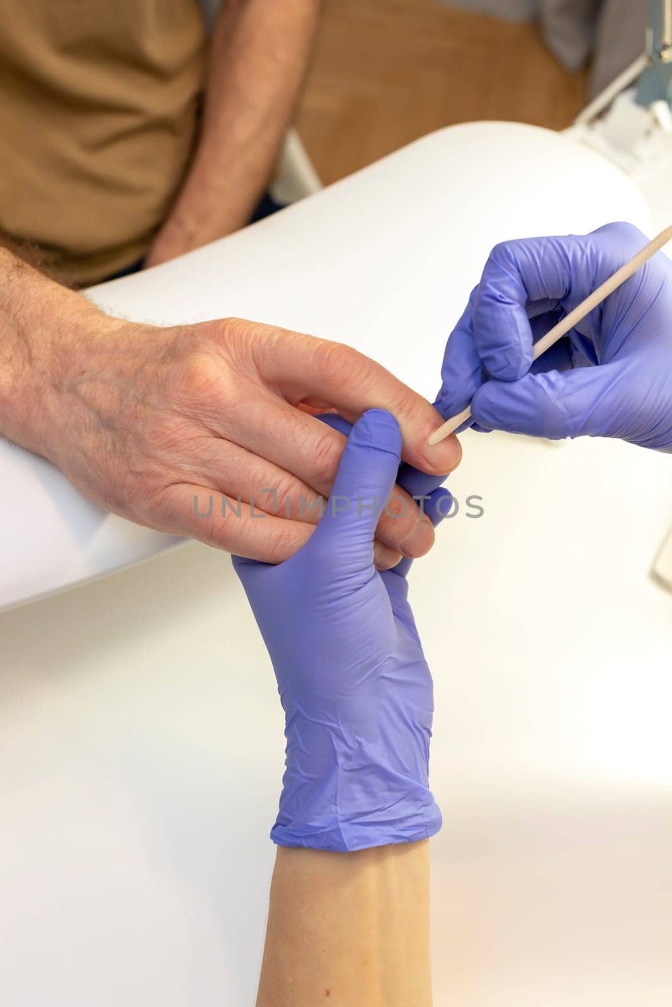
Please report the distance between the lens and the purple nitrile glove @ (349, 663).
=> Maybe 535 millimeters.
